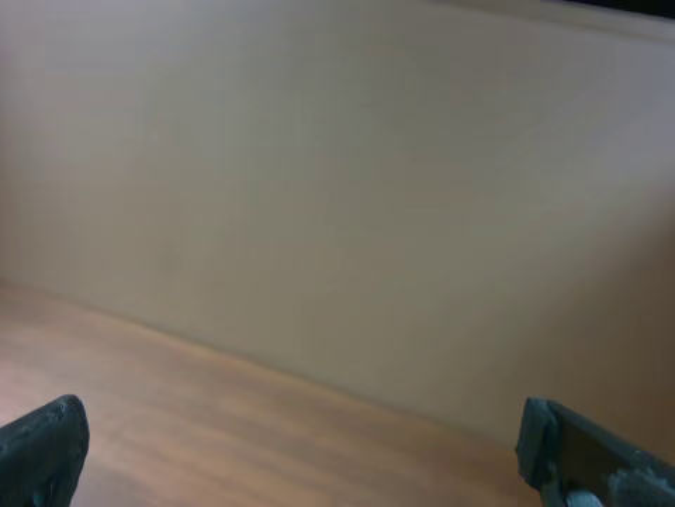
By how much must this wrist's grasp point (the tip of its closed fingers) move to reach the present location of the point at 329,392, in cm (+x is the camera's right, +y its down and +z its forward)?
(-1.1, 24.7, 83.5)

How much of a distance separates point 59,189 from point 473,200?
2.863ft

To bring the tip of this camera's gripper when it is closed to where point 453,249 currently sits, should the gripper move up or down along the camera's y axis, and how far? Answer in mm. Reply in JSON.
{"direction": "up", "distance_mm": 41}

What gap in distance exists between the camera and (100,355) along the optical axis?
0.849 m

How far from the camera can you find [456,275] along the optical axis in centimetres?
85.4

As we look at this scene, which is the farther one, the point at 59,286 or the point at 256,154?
the point at 59,286

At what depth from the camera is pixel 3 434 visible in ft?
0.229

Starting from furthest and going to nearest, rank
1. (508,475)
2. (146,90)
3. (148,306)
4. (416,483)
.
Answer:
(148,306), (146,90), (508,475), (416,483)

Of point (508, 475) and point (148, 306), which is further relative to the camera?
point (148, 306)

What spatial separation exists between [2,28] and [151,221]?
52.7 cm

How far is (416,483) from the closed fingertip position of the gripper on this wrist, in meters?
0.729

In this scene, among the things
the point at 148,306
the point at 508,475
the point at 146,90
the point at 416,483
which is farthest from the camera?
the point at 148,306

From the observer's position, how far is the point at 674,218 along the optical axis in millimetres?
772

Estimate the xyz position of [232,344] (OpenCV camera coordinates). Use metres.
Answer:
(-0.226, 0.194, 0.967)

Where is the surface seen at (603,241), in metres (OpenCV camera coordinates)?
(0.451, -0.020, 0.798)

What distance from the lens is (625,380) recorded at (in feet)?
2.734

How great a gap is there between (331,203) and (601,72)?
492 millimetres

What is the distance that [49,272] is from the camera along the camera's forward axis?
1021 mm

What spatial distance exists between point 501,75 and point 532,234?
276mm

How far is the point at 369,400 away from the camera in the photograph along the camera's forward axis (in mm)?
932

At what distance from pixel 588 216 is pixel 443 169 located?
0.253m

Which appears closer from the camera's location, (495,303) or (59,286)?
(495,303)

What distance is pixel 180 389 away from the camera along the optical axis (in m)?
0.811

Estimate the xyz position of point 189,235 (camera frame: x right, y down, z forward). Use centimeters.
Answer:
(-31.2, -3.7, 93.9)

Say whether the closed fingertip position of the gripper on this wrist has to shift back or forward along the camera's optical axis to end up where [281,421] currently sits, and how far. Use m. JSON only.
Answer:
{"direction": "forward", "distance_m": 0.704}

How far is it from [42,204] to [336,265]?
68.6 cm

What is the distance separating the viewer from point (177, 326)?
984 millimetres
